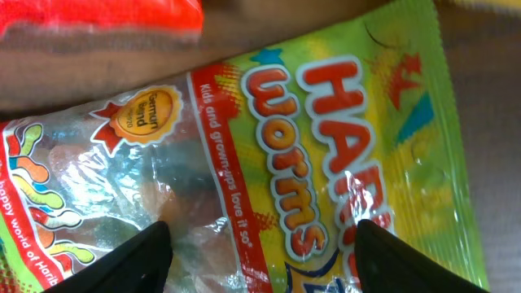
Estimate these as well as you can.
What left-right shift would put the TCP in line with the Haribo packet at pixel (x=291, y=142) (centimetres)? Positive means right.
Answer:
+1.2
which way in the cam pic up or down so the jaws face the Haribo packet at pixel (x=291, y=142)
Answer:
up
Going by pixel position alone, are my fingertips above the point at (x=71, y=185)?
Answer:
no
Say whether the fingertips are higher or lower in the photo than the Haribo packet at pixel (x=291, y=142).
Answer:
lower
